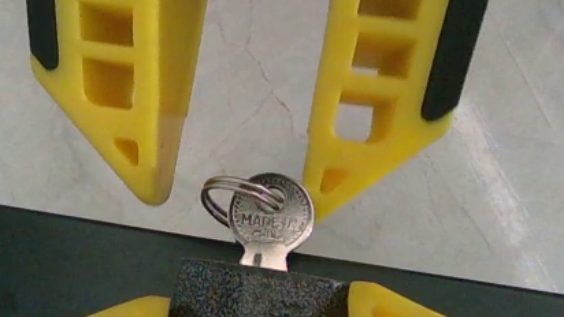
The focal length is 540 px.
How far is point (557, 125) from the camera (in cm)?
30.3
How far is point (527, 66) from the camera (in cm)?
32.1
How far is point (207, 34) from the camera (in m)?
0.347
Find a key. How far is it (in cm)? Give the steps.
Position in the image: (271, 234)
Endpoints: (229, 214), (312, 227)
Apparent size = √((312 - 229)² + (227 - 214)²) = 84 px
Physical size ≈ 1.6 cm
Distance from the camera = focal length × physical size / apparent size = 540 × 1.6 / 84 = 10.3 cm
